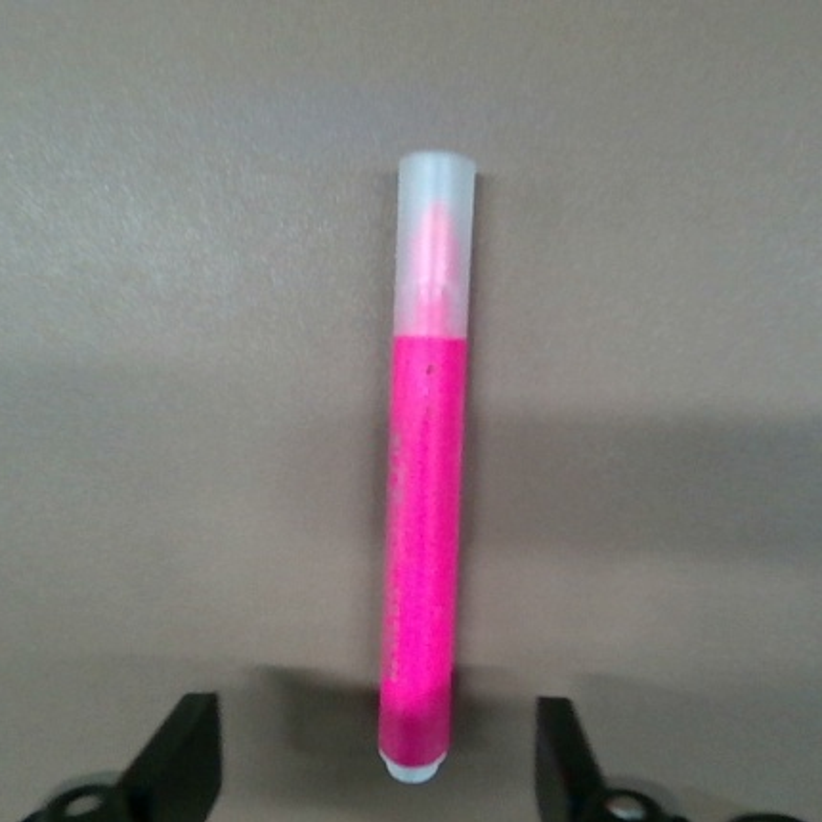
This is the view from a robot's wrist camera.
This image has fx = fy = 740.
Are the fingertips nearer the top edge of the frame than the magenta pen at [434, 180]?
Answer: No.
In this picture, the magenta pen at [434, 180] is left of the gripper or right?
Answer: For the magenta pen at [434, 180], it's right.
